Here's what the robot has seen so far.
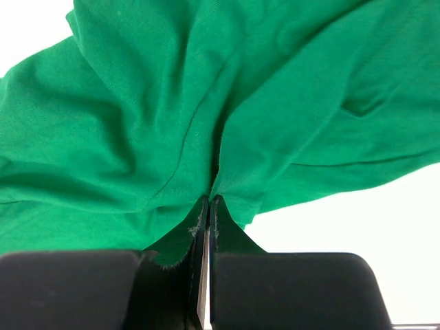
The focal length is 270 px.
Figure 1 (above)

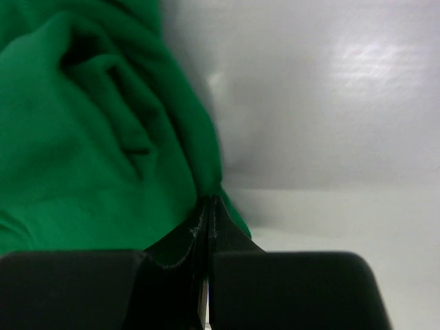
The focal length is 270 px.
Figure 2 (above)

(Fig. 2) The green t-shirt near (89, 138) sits 10 cm from the camera.
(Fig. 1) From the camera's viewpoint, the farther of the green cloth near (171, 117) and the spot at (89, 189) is the spot at (89, 189).
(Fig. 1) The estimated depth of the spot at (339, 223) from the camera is 24 cm.
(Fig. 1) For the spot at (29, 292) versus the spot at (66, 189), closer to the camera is the spot at (29, 292).
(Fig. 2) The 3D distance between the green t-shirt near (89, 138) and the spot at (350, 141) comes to 11 cm.
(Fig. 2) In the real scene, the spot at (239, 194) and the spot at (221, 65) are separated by 7 cm, point to point.
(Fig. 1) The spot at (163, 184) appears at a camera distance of 19 cm.
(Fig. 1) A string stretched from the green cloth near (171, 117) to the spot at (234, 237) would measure 10 cm.
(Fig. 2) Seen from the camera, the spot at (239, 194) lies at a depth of 15 cm.
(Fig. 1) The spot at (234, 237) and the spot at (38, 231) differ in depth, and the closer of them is the spot at (234, 237).
